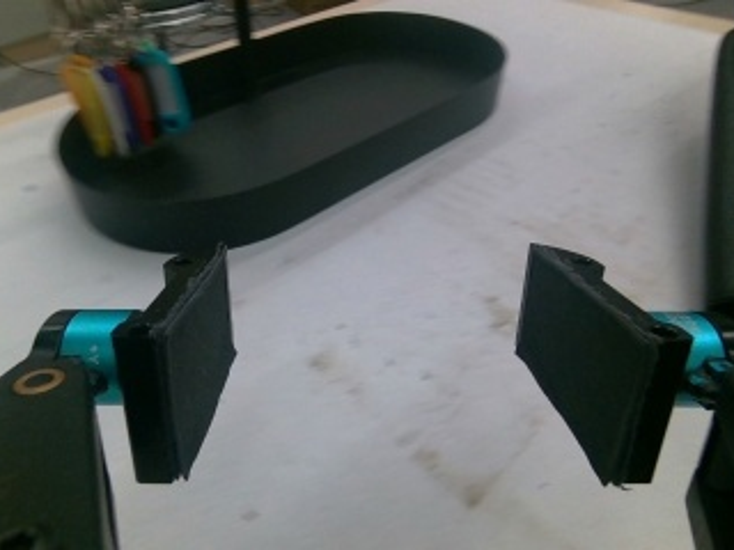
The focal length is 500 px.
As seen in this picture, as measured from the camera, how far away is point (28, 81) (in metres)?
1.93

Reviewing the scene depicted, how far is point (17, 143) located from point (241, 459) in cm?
27.8

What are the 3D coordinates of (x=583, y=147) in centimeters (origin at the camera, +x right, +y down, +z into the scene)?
(12.8, -7.6, 30.5)

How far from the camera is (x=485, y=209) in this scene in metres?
0.26

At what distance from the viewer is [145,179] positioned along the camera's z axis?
0.889 ft

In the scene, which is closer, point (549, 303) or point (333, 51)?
point (549, 303)

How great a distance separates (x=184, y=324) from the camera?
7.5cm

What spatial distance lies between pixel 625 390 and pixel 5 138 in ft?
1.23

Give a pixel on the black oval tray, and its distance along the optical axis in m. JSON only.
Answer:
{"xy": [306, 138], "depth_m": 0.309}

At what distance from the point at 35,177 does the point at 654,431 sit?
0.32m

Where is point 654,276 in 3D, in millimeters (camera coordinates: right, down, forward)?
(125, 1, 225)

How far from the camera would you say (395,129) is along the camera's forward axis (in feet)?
0.86

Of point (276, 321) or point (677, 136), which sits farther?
point (677, 136)

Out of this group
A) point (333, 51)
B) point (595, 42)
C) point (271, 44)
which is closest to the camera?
point (271, 44)

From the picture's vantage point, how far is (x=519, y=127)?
0.32m

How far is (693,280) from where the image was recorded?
8.80 inches

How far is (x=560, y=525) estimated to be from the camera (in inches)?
5.83

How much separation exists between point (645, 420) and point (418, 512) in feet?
0.30
